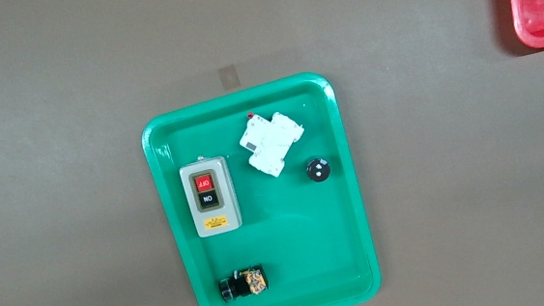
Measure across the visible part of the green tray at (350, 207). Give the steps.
Physical size ≈ 26.3 cm
Edges: (172, 232), (357, 180)
Size in the image = √((357 - 172)² + (232 - 180)²) = 192 px
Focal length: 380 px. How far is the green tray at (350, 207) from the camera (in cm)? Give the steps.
Depth = focal length · physical size / size in the image = 380 · 26.3 / 192 = 52.1 cm
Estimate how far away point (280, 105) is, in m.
0.51
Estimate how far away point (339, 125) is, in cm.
49.1
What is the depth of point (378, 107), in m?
0.52
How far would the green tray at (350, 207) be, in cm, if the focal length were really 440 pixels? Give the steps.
Depth = focal length · physical size / size in the image = 440 · 26.3 / 192 = 60.3 cm
